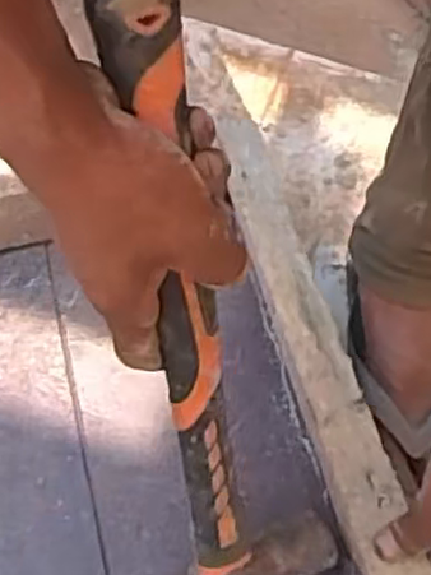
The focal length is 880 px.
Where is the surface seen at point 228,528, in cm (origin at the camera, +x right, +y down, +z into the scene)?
(0.7, 13.2, 48.3)

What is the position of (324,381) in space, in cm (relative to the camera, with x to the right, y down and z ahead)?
(7.1, 6.2, 57.5)

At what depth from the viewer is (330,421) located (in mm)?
561

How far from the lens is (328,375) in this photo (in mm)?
577

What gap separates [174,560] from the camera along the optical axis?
0.562 m

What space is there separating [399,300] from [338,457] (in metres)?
0.129

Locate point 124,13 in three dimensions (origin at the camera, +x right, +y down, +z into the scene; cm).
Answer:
(-3.6, -10.8, 34.6)

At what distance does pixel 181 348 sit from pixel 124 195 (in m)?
0.111

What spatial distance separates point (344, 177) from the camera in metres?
0.767

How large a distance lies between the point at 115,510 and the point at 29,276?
200 mm

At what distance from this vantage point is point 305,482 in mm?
597

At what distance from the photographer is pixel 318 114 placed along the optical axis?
0.803 metres

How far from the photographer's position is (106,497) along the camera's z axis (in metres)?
0.583

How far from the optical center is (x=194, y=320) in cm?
42.1

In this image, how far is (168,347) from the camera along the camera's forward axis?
1.405 feet
